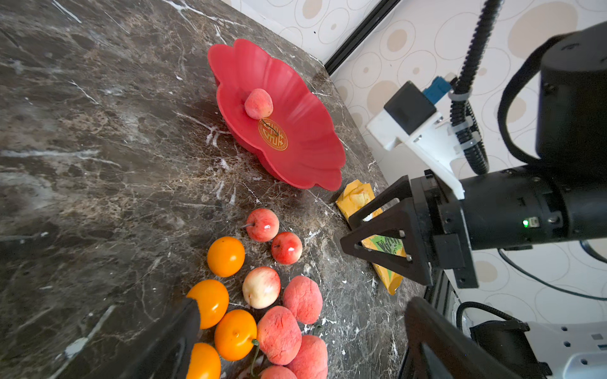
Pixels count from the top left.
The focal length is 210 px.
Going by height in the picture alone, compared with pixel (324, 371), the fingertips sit higher.
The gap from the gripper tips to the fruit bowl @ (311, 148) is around 33 centimeters.
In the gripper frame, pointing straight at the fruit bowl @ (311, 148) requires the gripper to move down.
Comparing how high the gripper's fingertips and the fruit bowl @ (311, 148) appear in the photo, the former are lower.
